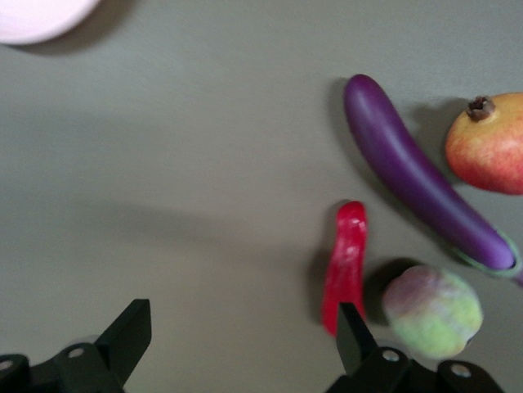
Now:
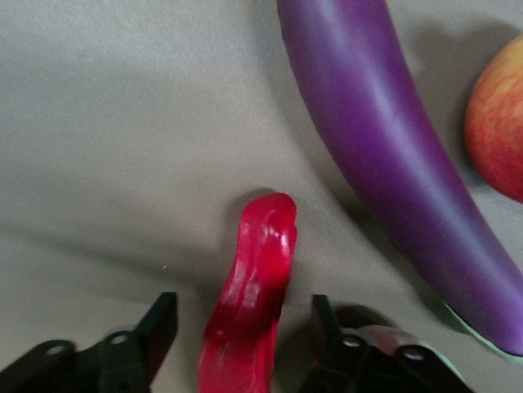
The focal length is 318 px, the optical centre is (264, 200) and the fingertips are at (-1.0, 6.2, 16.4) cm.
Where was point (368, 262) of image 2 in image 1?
[407, 232]
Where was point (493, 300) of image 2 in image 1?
[479, 243]
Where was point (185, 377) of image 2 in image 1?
[309, 312]
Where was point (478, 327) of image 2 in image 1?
[474, 258]
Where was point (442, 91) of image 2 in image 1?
[433, 136]
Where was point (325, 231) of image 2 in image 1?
[379, 217]
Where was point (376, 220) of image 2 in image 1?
[407, 208]
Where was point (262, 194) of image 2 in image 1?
[345, 202]
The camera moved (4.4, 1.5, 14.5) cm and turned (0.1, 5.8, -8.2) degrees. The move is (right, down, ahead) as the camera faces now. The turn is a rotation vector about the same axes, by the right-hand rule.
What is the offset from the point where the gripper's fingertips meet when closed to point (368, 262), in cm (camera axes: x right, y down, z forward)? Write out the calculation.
Match in image 1: (407, 232)
Lens distortion: small, but the point shifts too little to triangulate reliably
Depth ≈ 17.1 cm
Right of the camera = (x - centre x) · depth / focal length = (368 - 264) · 17.1 / 318 = 5.6 cm
Down from the camera = (y - centre y) · depth / focal length = (262 - 200) · 17.1 / 318 = 3.3 cm
Offset = (right, down, depth) - fingertips = (5.6, 3.3, 17.1) - (-1.0, 6.2, 16.4) = (6.6, -2.9, 0.7) cm
Between the fingers? no
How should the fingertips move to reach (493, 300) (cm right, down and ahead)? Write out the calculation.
Match in image 1: (479, 243)
Lens distortion: small
Corrected for the turn = (479, 243) rotated by (-0.1, -5.8, 8.2) degrees = (427, 267)
Shift in x = 427 - 493 = -66 px
Pixels from centre = 427 - 264 = 163 px
Depth = (focal length · move right - pixels from centre · move ahead) / shift = (318 · 4.4 - 163 · 14.5) / (-66) = (1399.2 - 2363.5) / (-66) = -964.3 / (-66) = 14.6 cm
Right of the camera ≈ 10.7 cm
Down from the camera ≈ 4.7 cm
Offset = (right, down, depth) - fingertips = (10.7, 4.7, 14.6) - (-1.0, 6.2, 16.4) = (11.7, -1.5, -1.8) cm
Between the fingers? no
